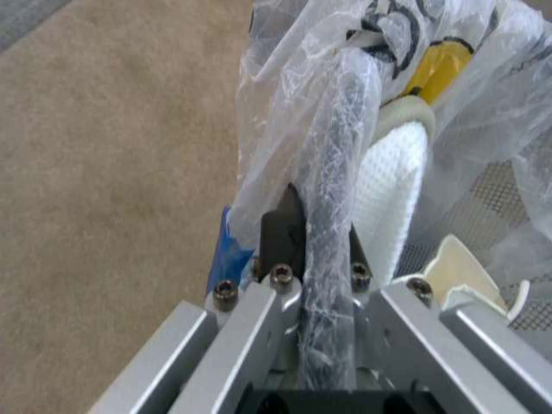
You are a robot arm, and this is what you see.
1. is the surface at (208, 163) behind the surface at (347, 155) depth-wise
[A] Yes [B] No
[A] Yes
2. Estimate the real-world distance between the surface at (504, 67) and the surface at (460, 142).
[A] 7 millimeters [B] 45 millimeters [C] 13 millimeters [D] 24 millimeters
[B] 45 millimeters
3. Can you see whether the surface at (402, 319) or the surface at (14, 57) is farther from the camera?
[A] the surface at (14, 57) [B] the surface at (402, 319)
[A] the surface at (14, 57)
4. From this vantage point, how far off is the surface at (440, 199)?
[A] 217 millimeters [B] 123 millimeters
[A] 217 millimeters
